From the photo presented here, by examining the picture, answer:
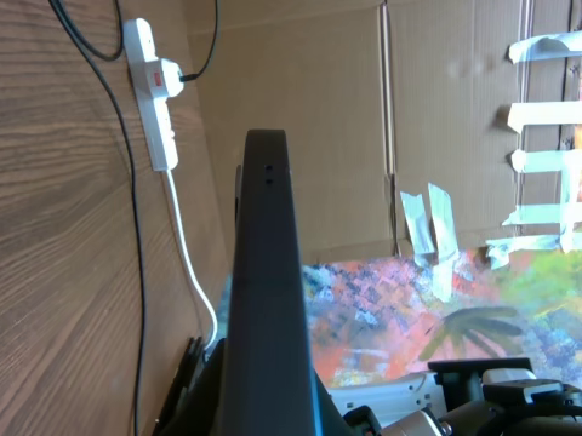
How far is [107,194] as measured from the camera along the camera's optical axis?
41.8cm

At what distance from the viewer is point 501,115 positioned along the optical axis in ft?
3.11

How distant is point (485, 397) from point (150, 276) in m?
0.40

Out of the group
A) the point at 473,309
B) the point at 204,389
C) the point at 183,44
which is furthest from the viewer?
the point at 473,309

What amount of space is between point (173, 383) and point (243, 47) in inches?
28.25

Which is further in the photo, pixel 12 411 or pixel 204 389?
pixel 12 411

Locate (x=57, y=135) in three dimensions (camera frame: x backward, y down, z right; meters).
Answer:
(-0.337, -0.074, -0.209)

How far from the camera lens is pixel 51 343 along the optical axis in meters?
0.30

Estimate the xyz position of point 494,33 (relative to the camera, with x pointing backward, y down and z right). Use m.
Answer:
(-0.896, -0.410, 0.448)

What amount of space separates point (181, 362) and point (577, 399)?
482mm

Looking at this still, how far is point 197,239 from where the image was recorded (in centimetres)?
75.4

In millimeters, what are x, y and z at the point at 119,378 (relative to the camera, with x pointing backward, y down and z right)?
(-398, 168, -179)

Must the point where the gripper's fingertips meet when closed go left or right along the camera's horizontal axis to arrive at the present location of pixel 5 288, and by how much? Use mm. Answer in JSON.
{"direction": "left", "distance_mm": 189}

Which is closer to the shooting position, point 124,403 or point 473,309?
point 124,403

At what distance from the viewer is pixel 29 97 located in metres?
0.30

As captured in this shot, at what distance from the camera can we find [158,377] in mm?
498

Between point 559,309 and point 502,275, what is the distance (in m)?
0.20

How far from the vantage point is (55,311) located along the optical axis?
307 mm

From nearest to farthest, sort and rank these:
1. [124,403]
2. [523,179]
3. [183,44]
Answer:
[124,403]
[183,44]
[523,179]

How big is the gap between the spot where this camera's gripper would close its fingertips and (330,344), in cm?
110.1

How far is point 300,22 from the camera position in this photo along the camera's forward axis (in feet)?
2.90

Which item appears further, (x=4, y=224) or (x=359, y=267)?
(x=359, y=267)

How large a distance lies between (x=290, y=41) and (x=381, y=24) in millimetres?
204

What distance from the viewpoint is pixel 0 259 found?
0.839ft

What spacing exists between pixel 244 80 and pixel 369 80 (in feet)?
0.95

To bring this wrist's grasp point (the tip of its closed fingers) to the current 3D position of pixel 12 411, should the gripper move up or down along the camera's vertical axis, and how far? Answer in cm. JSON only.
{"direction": "down", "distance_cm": 9.7}

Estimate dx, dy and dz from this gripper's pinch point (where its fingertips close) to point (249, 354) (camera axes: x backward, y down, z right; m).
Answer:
(0.025, -0.010, 0.000)
